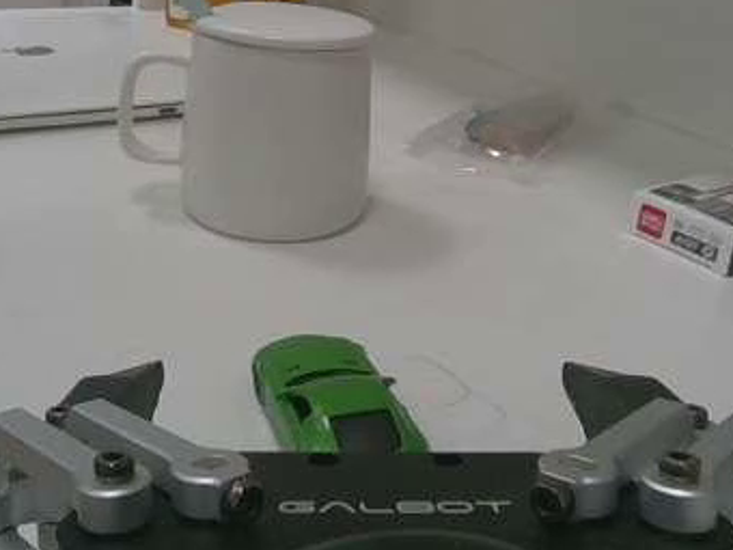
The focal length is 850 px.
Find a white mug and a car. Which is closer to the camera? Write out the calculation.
White mug: at (274, 121), depth ~ 36.9 cm
Car: at (339, 397), depth ~ 23.6 cm
Comparison: 23.6 < 36.9
Answer: car
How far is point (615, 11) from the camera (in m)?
0.644
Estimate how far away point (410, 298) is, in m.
0.346
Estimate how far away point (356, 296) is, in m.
0.345
